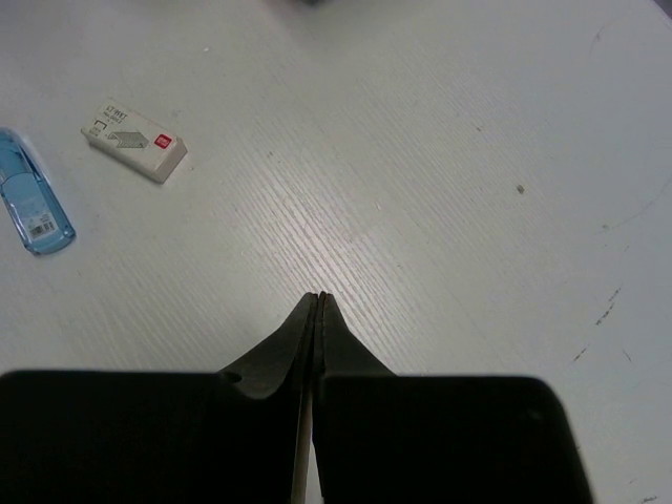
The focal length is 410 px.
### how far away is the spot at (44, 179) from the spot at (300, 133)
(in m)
approximately 0.168 m

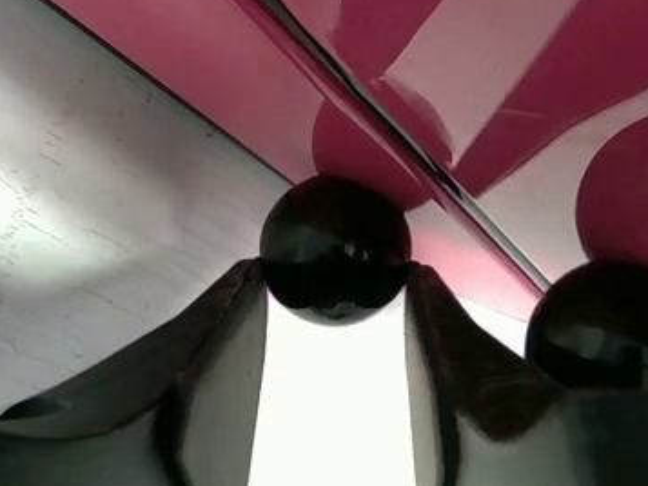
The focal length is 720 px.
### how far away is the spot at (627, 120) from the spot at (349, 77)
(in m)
approximately 0.036 m

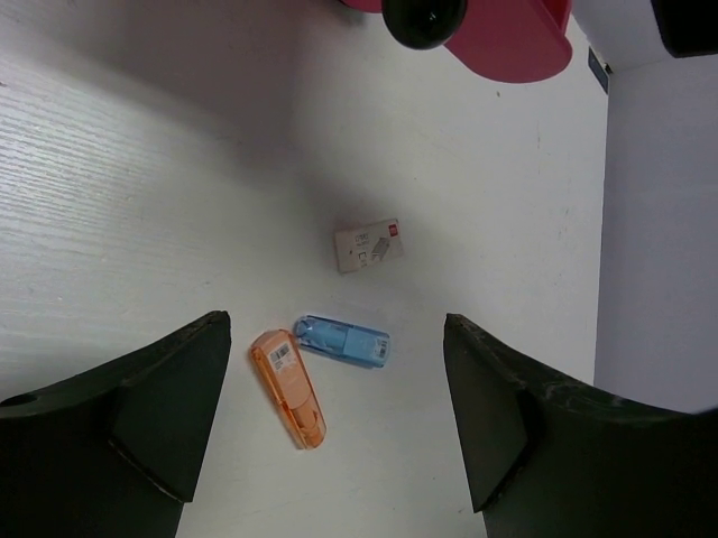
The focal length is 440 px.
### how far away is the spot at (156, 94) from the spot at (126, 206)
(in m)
approximately 0.061 m

